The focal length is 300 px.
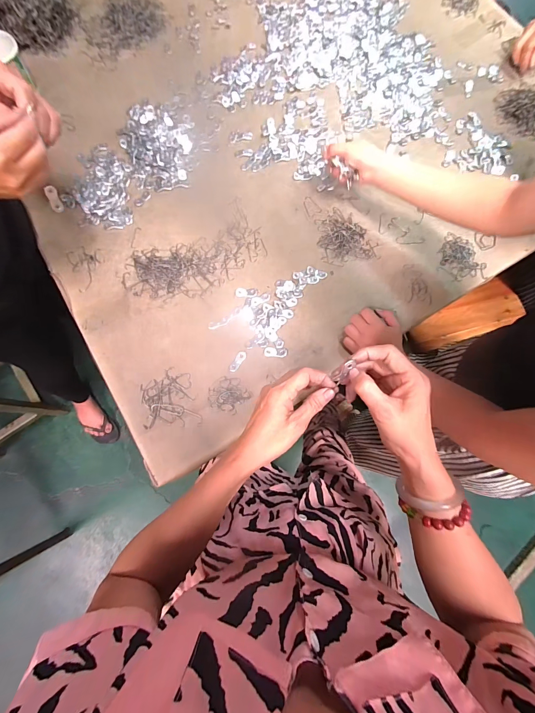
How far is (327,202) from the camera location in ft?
1.932

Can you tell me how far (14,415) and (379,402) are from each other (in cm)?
155.4

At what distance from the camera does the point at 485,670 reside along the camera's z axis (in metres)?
0.223

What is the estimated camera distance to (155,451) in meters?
0.458

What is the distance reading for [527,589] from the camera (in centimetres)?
114.1

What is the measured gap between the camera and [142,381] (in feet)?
1.593

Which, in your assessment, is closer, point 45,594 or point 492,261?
point 492,261

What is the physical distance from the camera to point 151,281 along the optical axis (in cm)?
53.1

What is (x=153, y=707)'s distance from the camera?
0.551 feet

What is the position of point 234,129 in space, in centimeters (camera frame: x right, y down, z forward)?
(-7.0, -47.6, 62.6)

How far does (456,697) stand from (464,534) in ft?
0.437

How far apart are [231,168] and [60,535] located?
1.287 meters

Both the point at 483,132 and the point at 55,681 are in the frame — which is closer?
the point at 55,681

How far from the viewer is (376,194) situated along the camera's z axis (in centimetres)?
59.3

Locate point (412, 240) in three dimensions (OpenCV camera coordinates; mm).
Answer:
(279, -223, 575)

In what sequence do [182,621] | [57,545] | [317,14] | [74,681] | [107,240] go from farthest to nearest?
[57,545], [317,14], [107,240], [182,621], [74,681]

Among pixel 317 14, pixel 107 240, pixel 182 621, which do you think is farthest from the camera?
pixel 317 14

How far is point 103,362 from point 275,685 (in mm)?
455

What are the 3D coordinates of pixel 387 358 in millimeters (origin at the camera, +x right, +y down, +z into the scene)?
(118, 2, 295)

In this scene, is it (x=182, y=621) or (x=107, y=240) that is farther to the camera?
(x=107, y=240)

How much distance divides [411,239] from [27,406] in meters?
1.527

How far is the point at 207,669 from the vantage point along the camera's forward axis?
189mm

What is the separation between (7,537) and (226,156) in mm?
1470
